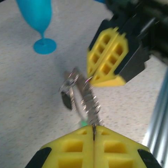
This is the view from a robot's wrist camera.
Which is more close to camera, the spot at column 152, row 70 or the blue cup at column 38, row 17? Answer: I'd say the blue cup at column 38, row 17.
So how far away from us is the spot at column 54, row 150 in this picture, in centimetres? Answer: It's 6 centimetres away.
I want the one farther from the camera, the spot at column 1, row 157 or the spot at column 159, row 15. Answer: The spot at column 1, row 157 is farther.
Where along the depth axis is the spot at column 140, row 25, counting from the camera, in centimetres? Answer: Close to 12 centimetres.
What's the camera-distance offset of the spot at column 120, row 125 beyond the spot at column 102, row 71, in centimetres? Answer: It's 18 centimetres deeper.
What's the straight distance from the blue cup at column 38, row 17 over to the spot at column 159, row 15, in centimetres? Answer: Roughly 30 centimetres.
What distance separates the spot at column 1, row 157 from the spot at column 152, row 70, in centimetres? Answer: 45 centimetres
